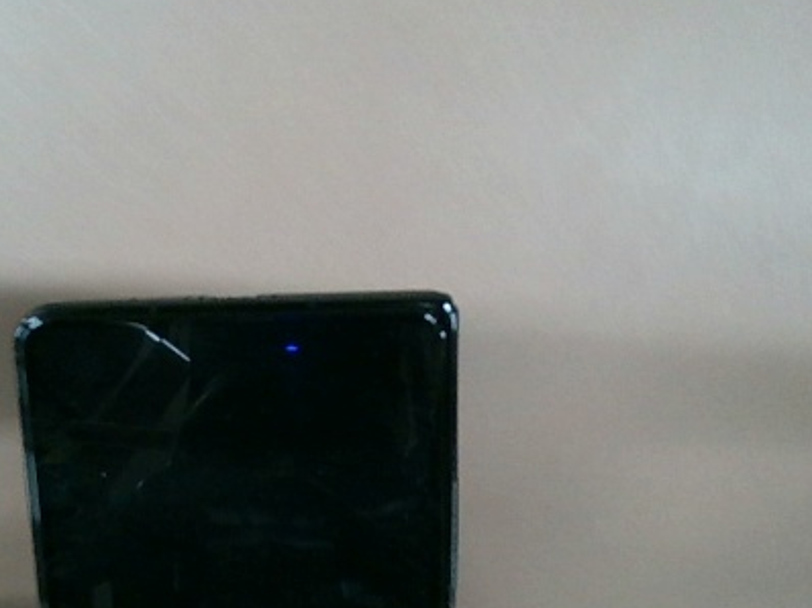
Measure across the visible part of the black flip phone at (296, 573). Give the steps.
Physical span: about 7.0 cm
Edge pixels: (37, 573), (451, 573)
Apparent span = 451 - 37 = 414 px
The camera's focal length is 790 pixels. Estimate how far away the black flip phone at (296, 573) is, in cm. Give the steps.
Distance from the camera = focal length * physical span / apparent span = 790 * 7.0 / 414 = 13.4 cm
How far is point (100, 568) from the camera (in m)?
0.133
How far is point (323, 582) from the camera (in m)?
0.132
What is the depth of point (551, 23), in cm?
19.1
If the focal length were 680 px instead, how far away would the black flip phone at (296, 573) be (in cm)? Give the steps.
Distance from the camera = focal length * physical span / apparent span = 680 * 7.0 / 414 = 11.5 cm
